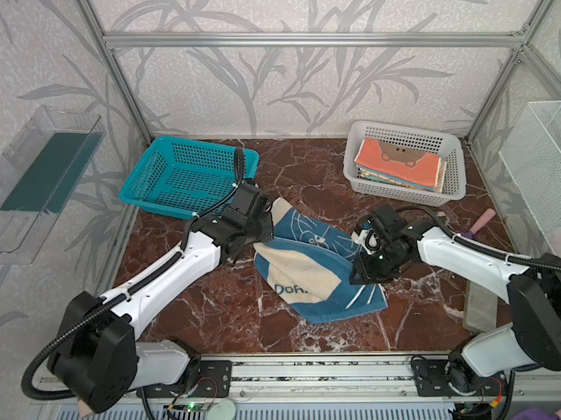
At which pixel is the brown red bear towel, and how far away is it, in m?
(412, 161), 1.107 m
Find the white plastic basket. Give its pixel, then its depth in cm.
(424, 167), 109.4 cm
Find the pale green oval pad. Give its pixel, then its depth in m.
(221, 412), 0.703 m
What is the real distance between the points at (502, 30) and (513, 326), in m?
0.839
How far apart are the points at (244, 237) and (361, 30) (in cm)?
69.6
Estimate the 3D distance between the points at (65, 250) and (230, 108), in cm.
64.2
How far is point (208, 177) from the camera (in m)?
1.129
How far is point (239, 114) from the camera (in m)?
1.221
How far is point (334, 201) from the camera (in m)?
1.072
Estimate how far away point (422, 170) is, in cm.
107.5
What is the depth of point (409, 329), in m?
0.834
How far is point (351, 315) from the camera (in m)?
0.844
